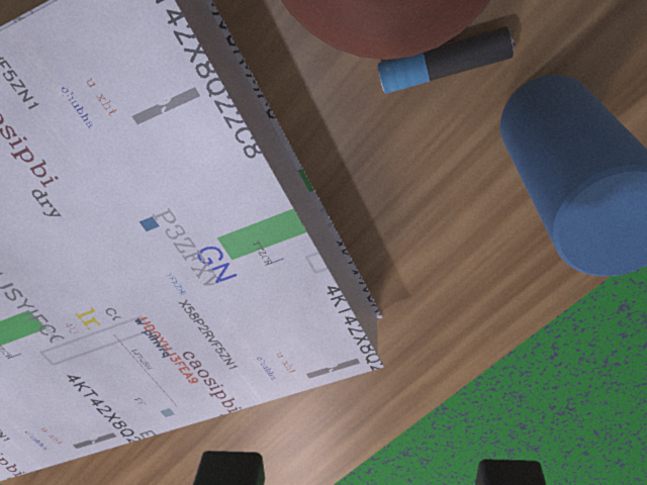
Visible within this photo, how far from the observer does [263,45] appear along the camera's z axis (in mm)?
198

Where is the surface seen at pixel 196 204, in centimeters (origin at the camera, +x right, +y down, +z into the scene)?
(-4.3, -1.3, 19.7)

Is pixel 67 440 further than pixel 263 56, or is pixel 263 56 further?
pixel 67 440

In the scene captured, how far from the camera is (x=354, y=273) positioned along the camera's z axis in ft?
0.81

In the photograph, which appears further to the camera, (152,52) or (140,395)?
(140,395)

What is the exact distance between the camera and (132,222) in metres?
0.20

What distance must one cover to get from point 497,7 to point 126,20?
0.378 ft

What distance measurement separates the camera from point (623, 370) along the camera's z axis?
27.1cm

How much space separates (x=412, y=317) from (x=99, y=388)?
140mm

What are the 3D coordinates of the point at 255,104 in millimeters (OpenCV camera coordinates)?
(-24, -48, 202)

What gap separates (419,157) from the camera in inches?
8.52

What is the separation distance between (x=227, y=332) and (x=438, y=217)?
0.314 ft

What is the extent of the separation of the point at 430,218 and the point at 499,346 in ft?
0.26

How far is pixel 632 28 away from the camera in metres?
0.19

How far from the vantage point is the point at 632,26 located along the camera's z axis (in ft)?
0.61

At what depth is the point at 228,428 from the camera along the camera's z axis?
12.20 inches

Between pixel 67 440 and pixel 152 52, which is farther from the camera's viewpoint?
pixel 67 440
